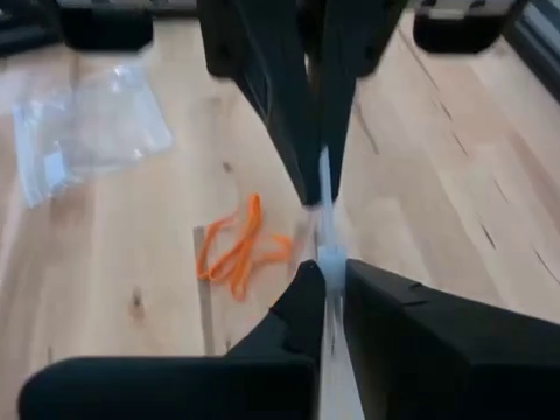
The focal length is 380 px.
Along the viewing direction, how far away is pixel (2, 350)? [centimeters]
29.6 centimeters.
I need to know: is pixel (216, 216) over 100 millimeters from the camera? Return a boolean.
True
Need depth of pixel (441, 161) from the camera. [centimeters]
33.4 centimeters.
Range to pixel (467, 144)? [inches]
13.4 inches.
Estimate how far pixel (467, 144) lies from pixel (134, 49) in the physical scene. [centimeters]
29.3 centimeters.
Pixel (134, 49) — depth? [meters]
0.164 meters.
